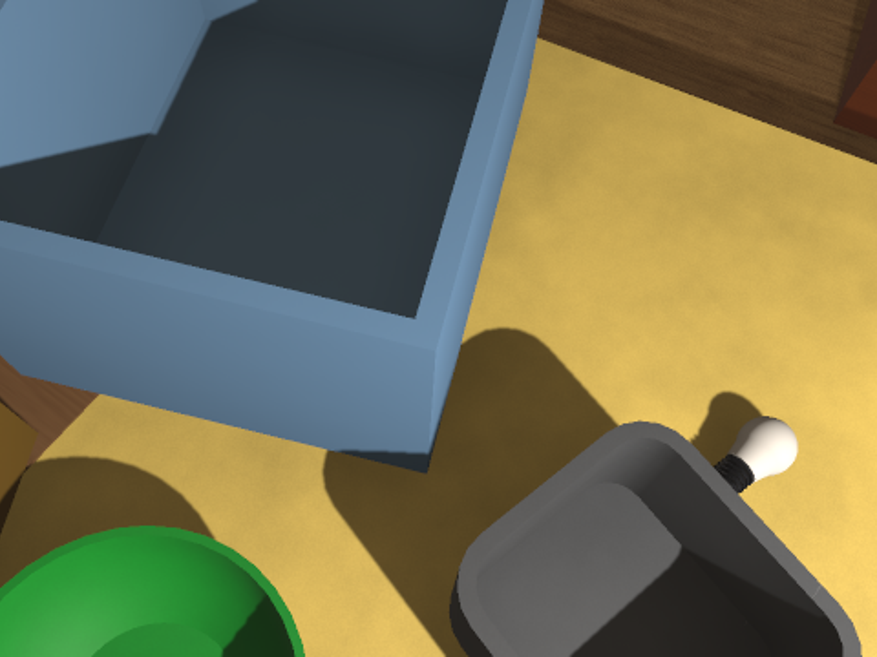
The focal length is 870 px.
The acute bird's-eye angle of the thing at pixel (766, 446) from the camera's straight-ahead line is 49°.
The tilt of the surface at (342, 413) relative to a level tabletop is 90°.
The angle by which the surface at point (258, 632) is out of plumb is 37°.
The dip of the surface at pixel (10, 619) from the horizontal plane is 70°.
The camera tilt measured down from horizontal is 65°.
